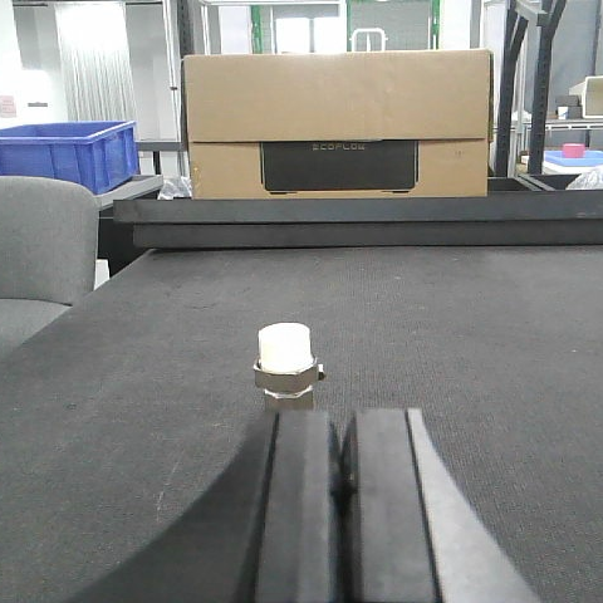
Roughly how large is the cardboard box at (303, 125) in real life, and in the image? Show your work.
Actual size ≈ 44.3 cm
Edge pixels: (187, 127), (491, 122)
Size in the image = √((491 − 187)² + (127 − 122)²) = 304 px
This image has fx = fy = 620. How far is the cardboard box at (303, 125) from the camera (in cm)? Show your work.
Depth = focal length × actual size / size in the image = 620 × 44.3 / 304 = 90.3 cm
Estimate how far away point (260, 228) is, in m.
0.925
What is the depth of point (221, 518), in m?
0.079
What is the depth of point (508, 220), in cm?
91.3
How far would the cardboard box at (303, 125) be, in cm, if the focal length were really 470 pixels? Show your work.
Depth = focal length × actual size / size in the image = 470 × 44.3 / 304 = 68.5 cm
